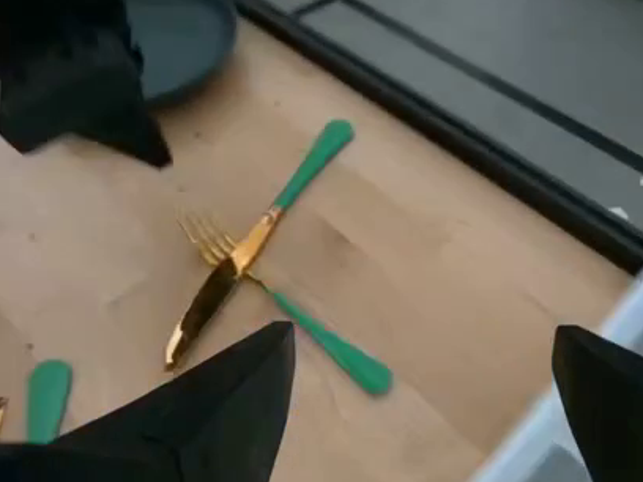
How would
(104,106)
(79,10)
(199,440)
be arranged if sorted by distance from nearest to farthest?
(199,440) < (104,106) < (79,10)

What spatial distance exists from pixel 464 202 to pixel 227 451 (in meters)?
0.308

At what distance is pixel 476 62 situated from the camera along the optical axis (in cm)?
186.1

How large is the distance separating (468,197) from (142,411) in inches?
12.57

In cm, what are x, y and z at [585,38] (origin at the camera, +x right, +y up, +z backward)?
(104.2, 80.1, -191.2)

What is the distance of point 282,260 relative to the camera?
0.334 meters

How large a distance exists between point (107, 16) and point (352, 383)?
22.0 cm

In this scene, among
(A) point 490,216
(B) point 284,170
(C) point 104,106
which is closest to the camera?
(C) point 104,106

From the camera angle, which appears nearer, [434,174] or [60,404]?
[60,404]

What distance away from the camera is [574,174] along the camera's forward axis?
4.906 ft

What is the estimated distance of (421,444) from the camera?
10.15 inches

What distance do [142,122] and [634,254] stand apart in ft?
0.997

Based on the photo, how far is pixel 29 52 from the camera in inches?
8.64

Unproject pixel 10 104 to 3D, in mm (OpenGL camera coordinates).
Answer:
(-115, 51, -204)

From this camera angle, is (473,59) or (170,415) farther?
(473,59)

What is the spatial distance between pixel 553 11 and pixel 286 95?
81.21 inches

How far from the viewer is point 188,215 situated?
36.2 centimetres

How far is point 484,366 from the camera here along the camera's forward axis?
0.280 meters

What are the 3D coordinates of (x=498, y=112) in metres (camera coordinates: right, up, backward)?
(0.606, 0.438, -1.685)

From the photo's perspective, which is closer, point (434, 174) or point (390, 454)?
point (390, 454)

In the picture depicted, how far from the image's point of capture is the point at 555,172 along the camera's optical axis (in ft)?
4.942

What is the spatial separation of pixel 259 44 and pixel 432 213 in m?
0.246

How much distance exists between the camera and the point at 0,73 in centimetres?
21.5
